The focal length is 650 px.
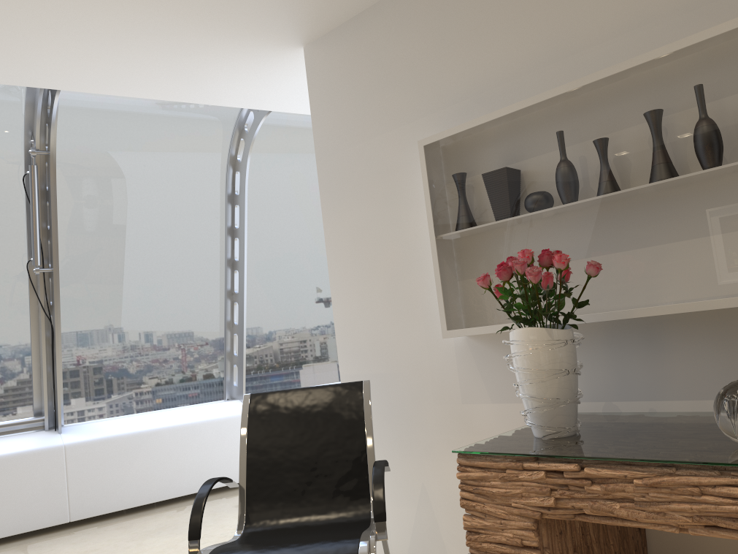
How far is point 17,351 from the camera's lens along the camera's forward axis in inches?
201

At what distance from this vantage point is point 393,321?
3.37 meters

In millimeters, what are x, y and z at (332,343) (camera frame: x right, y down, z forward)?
(-378, 693, 6712)

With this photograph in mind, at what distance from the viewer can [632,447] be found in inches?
73.5

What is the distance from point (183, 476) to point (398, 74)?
3.75m

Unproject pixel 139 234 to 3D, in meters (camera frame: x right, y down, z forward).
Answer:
(-1.95, -0.36, 5.50)

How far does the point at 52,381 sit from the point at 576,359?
4469 mm

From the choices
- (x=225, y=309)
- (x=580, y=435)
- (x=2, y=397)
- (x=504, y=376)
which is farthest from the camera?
(x=225, y=309)

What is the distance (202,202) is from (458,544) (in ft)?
12.5

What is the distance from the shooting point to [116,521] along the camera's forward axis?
493cm

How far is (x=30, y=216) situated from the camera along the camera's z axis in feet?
16.4

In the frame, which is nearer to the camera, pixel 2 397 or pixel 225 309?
pixel 2 397

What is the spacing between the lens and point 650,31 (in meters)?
2.44

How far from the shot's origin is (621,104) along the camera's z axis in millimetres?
2351

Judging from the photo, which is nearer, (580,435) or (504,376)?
(580,435)

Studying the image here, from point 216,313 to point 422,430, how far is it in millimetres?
3234

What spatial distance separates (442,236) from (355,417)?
0.93 meters

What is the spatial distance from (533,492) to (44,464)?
4.15m

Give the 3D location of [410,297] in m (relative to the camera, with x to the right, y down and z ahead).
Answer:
(0.21, 0.11, 3.28)

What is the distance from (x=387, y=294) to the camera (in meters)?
3.39

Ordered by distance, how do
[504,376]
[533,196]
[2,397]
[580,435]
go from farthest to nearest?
[2,397]
[504,376]
[533,196]
[580,435]

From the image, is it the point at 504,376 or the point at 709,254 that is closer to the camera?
the point at 709,254

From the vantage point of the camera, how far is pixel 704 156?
2.16 metres
